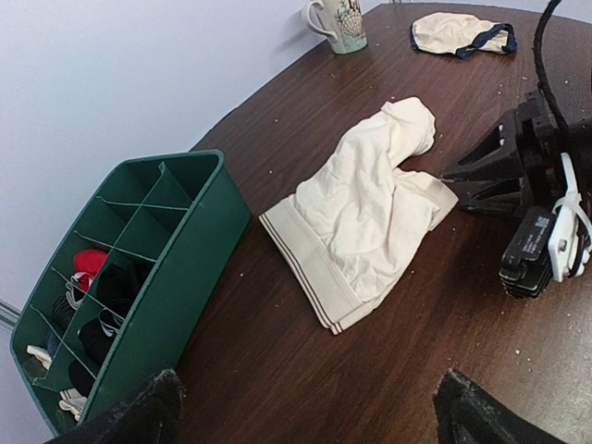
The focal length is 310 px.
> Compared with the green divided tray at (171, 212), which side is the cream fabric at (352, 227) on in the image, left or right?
right
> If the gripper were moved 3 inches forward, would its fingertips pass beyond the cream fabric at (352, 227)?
no
